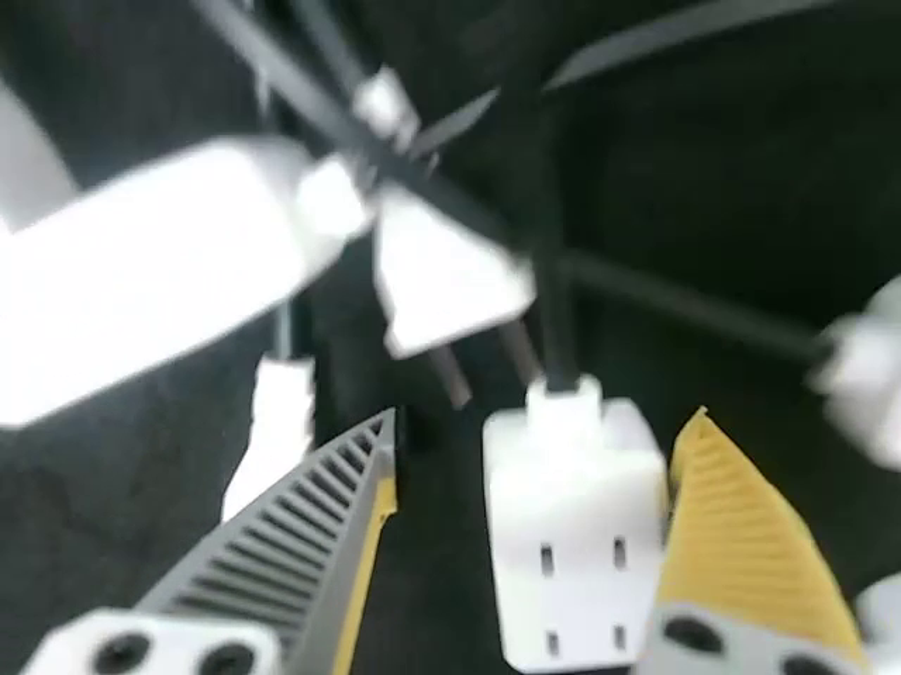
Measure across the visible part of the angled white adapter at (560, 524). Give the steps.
Actual span ≈ 2.8 cm
Opposite edges: (489, 529), (664, 517)
Apparent span = √((664 - 489)² + (529 - 517)²) = 175 px
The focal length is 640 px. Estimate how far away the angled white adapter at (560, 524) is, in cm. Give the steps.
Depth = focal length · actual span / apparent span = 640 · 2.8 / 175 = 10.2 cm
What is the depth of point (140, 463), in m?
0.118
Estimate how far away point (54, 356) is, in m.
0.081
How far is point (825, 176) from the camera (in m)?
0.098
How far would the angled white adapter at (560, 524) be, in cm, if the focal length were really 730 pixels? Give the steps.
Depth = focal length · actual span / apparent span = 730 · 2.8 / 175 = 11.7 cm
